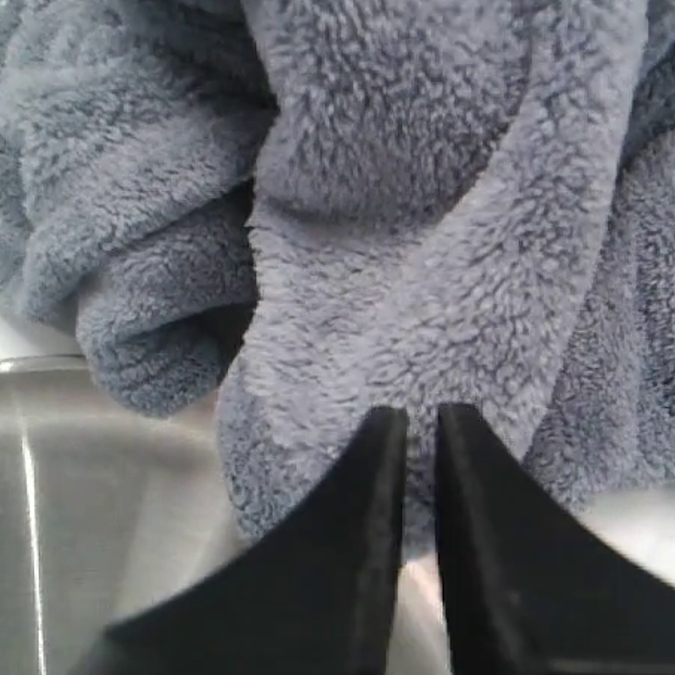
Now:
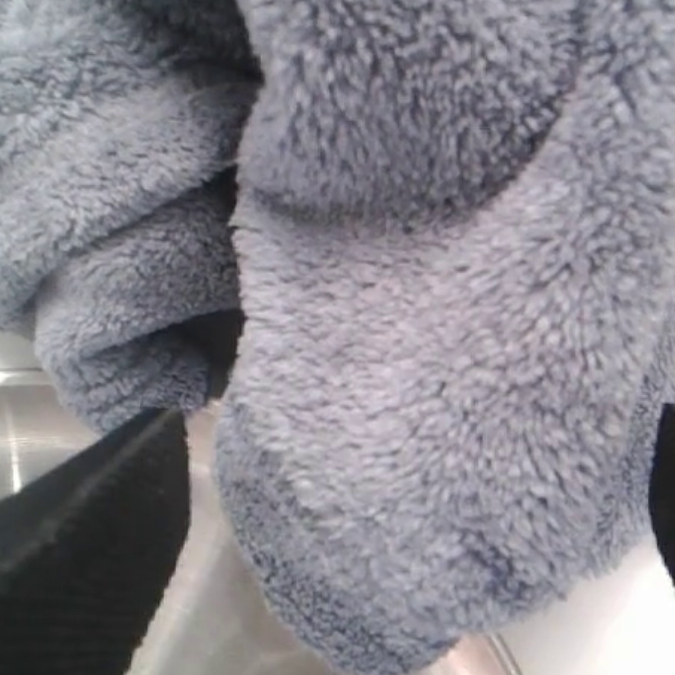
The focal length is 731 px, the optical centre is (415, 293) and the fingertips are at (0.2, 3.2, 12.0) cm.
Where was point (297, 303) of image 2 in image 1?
[295, 278]
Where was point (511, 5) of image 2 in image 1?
[474, 54]
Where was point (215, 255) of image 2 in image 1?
[230, 255]
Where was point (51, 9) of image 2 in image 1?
[92, 49]
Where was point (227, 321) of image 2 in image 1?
[238, 313]
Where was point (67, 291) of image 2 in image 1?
[107, 285]
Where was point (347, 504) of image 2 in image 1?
[313, 441]
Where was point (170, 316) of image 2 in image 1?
[192, 307]
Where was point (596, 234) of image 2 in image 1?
[524, 221]
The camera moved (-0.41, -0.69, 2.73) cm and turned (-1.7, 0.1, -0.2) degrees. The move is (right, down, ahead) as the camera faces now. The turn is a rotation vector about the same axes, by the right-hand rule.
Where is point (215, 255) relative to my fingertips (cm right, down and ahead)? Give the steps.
Match in image 1: (230, 255)
Lens distortion: small
Corrected for the turn = (230, 255) rotated by (1.7, -0.1, 0.2) degrees = (228, 233)
Shift in y = 233 - 255 = -22 px
Pixels from centre = 233 - 293 = -60 px
Depth = (focal length · move down - pixels from centre · move ahead) / shift = (731 · (-0.69) - (-60) · 2.73) / (-22) = (-504.39 - (-163.8)) / (-22) = -340.59 / (-22) = 15.5 cm
Right of the camera = (x - centre x) · depth / focal length = (215 - 415) · 15.5 / 731 = -4.2 cm
Down from the camera = (y - centre y) · depth / focal length = (255 - 293) · 15.5 / 731 = -0.8 cm
From the fingertips = (right, down, depth) - fingertips = (-4.2, -0.8, 15.5) - (0.2, 3.2, 12.0) = (-4.4, -4.0, 3.5) cm
Is that point where the fingertips would close? no
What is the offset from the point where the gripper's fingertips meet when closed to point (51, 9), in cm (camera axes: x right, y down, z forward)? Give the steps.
Match in image 1: (92, 49)
Lens distortion: small
Corrected for the turn = (92, 49) rotated by (1.7, -0.1, 0.2) degrees = (88, 23)
Shift in x = 88 - 51 = 37 px
Pixels from centre = 88 - 415 = -327 px
Depth = (focal length · move right - pixels from centre · move ahead) / shift = (731 · (-0.41) - (-327) · 2.73) / 37 = (-299.71 - (-892.71)) / 37 = 593 / 37 = 16.0 cm
Right of the camera = (x - centre x) · depth / focal length = (51 - 415) · 16.0 / 731 = -8.0 cm
Down from the camera = (y - centre y) · depth / focal length = (9 - 293) · 16.0 / 731 = -6.2 cm
From the fingertips = (right, down, depth) - fingertips = (-8.0, -6.2, 16.0) - (0.2, 3.2, 12.0) = (-8.2, -9.4, 4.0) cm
Is that point where the fingertips would close? no
